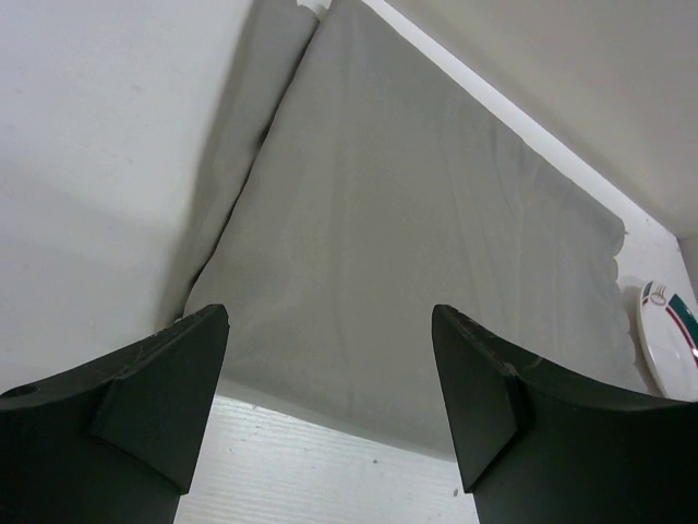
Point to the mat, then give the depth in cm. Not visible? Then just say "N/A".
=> (436, 240), 35.7 cm
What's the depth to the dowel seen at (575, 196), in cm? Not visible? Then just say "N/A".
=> N/A
